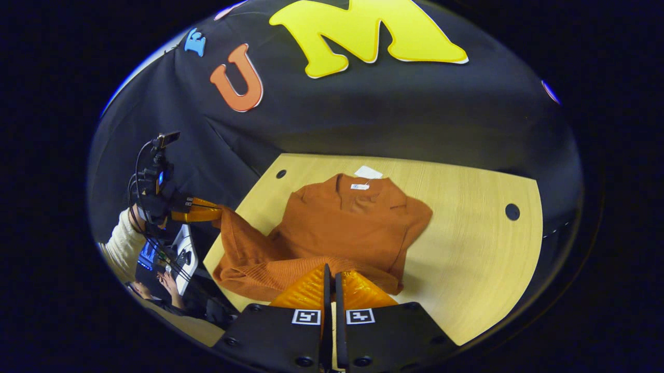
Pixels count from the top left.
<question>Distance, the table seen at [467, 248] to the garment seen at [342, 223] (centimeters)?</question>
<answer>Approx. 32.1 centimeters</answer>
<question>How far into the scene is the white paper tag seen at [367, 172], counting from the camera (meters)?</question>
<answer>Approx. 0.530 meters</answer>
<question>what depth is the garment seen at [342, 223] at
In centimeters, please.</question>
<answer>Approx. 42.1 centimeters</answer>
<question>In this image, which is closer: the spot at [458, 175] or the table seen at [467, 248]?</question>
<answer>The table seen at [467, 248]</answer>
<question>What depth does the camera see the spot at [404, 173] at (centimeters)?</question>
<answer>Approx. 47.3 centimeters</answer>
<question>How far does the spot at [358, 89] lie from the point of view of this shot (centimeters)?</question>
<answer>Approx. 30.3 centimeters</answer>
